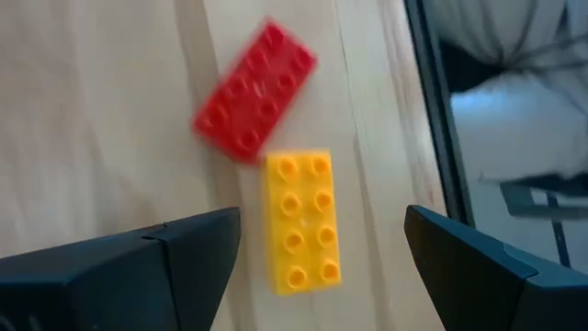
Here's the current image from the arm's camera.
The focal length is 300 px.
Give the two-axis move, ignoring depth, that centers the gripper on the yellow block at (300, 220). Give it in millimeters. Count right and up as positive.
[-9, -11]

left or right to line up w/ the red block at (237, 118)?
left

Going 30 mm along the direction the fingers point: short of the yellow block at (300, 220) still?
no

